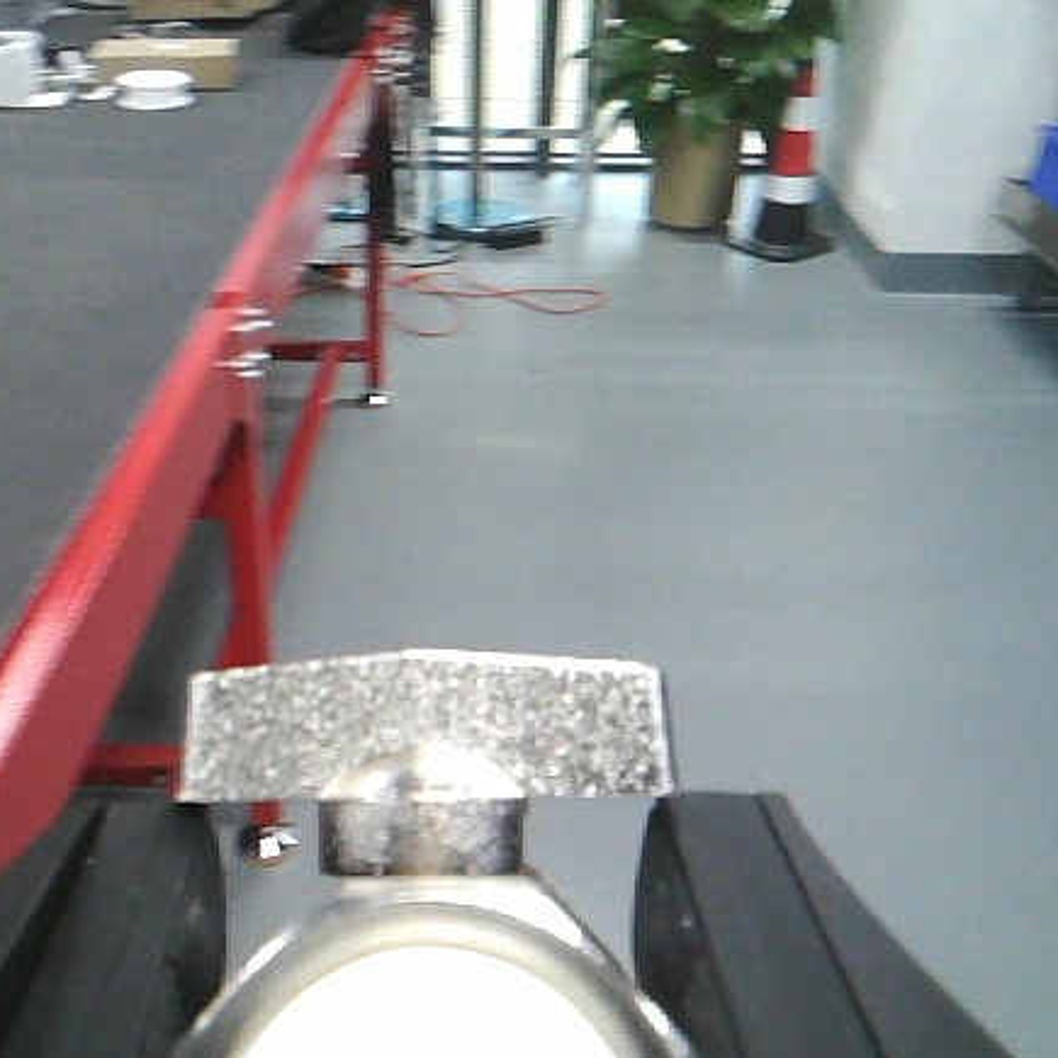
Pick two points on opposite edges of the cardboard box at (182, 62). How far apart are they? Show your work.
Physical size ≈ 22.6 cm
Edge pixels: (93, 61), (236, 64)
Size in the image = √((236 − 93)² + (64 − 61)²) = 143 px
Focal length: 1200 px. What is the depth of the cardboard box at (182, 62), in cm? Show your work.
Distance = focal length × physical size ÷ size in the image = 1200 × 22.6 ÷ 143 = 189.7 cm
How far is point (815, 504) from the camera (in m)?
2.264
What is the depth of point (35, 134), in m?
1.744
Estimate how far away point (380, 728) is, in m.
0.113
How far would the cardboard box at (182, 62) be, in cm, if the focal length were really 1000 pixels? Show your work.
Distance = focal length × physical size ÷ size in the image = 1000 × 22.6 ÷ 143 = 158.0 cm
